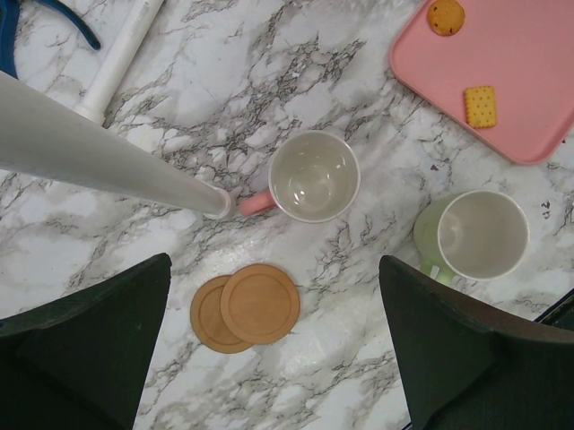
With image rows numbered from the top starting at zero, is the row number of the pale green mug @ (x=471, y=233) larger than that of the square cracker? yes
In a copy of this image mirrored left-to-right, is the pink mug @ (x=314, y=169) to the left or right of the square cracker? right
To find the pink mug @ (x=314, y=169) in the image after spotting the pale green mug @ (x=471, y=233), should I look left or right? left
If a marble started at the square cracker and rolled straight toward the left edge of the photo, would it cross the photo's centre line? yes
